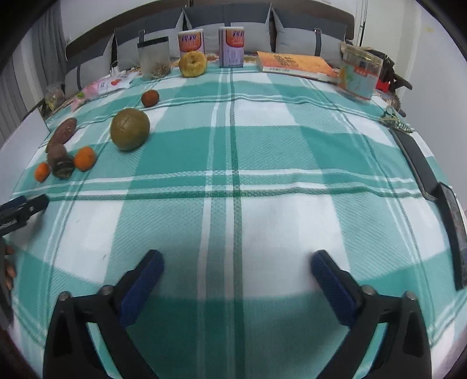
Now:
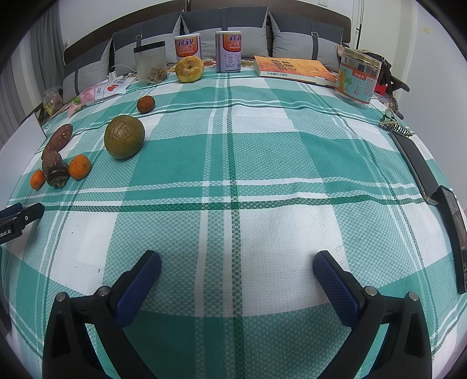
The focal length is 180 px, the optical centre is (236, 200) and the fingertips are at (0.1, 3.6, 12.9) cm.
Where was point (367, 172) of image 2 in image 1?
[366, 166]
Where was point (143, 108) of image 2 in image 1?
[148, 101]
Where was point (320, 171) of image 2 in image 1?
[320, 163]
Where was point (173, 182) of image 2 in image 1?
[177, 171]
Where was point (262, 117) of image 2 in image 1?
[264, 111]
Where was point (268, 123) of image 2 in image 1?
[270, 117]
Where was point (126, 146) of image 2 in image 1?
[132, 137]
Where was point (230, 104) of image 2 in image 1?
[232, 98]
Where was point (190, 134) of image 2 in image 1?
[194, 127]
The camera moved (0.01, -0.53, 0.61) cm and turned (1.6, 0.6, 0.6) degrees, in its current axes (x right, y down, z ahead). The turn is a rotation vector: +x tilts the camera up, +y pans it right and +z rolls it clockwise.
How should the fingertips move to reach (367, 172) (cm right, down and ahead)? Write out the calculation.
Same point in image 1: (366, 166)
Lens distortion: too large to triangulate
Depth by eye: about 15.9 cm
Right of the camera: about 14.6 cm
Down from the camera: about -3.1 cm
From the fingertips = (right, down, depth) - fingertips = (14.6, -3.1, 15.9) - (0.1, 3.6, 12.9) = (14.5, -6.7, 3.0) cm
Between the fingers? no
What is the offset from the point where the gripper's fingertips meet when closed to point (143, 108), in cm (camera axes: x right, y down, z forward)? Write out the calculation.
Same point in image 1: (148, 101)
Lens distortion: too large to triangulate
Depth by eye: about 23.3 cm
Right of the camera: about -14.8 cm
Down from the camera: about -14.8 cm
From the fingertips = (right, down, depth) - fingertips = (-14.8, -14.8, 23.3) - (0.1, 3.6, 12.9) = (-14.9, -18.4, 10.4) cm
Between the fingers? no
